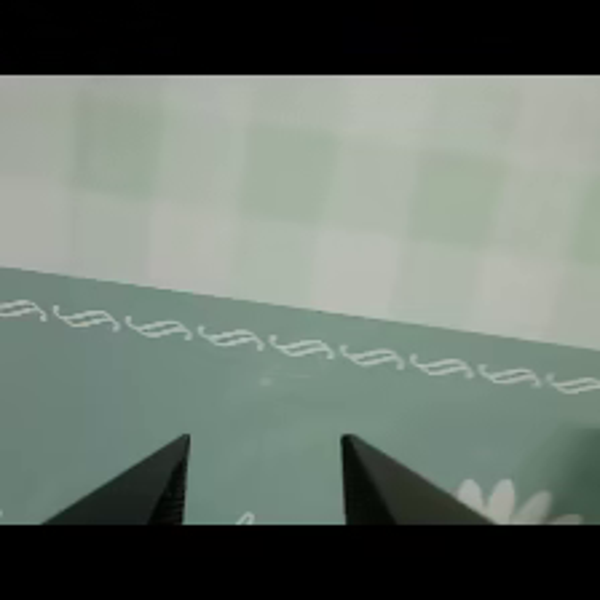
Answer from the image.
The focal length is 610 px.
> Range to the spot at (362, 314)?
A: 7 in B: 37 in C: 21 in D: 12 in
D: 12 in
> Would you say the spot at (365, 95) sits under 20 in away from the camera?
A: No B: Yes
B: Yes
> Along the viewing direction, how far away is the spot at (202, 451)?
A: 13 in B: 23 in
A: 13 in
> I want to know how far the spot at (483, 183) is from the camera.
A: 8 in B: 12 in
B: 12 in
> In this image, is the spot at (413, 97) over 7.5 in away from the camera?
A: No B: Yes
B: Yes
> Can you tell how far the spot at (341, 368) is from the camera?
A: 7 in B: 12 in
B: 12 in
> What's the depth to the spot at (132, 207)?
A: 6 in B: 12 in
B: 12 in
> Roughly how far is the spot at (413, 97) from the spot at (341, 368) in the actual scene?
A: 4 in B: 8 in C: 5 in
C: 5 in
